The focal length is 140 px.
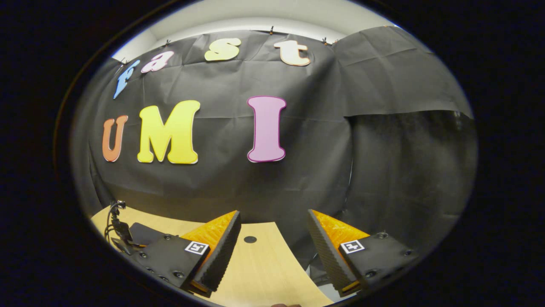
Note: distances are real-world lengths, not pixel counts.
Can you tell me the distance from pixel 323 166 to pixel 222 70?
0.715 meters

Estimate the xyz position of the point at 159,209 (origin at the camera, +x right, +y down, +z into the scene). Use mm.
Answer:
(-591, 259, 549)

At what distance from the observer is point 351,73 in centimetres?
46.7

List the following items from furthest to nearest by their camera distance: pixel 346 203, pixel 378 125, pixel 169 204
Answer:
1. pixel 346 203
2. pixel 169 204
3. pixel 378 125

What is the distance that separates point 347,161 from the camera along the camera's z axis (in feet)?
2.095

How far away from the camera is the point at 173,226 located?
0.542 m

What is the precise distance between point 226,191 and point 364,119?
0.744m

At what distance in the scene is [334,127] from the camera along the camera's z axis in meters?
0.605

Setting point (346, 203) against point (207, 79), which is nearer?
point (207, 79)

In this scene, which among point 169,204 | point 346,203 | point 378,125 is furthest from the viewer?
point 346,203

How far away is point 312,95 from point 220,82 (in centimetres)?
42.7

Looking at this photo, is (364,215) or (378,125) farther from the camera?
(364,215)

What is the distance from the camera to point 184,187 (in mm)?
538

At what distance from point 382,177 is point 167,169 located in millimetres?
956

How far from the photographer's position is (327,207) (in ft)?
2.265

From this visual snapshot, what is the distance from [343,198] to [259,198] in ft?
1.514

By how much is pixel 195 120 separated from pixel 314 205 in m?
0.724

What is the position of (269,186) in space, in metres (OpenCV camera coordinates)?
(0.002, 0.099, 0.627)

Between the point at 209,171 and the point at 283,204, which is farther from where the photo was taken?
the point at 283,204

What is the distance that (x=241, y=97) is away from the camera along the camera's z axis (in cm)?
52.2

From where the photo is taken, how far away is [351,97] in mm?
523

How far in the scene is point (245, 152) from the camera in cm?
56.0

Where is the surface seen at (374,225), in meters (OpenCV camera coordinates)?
(0.520, 0.329, 0.493)
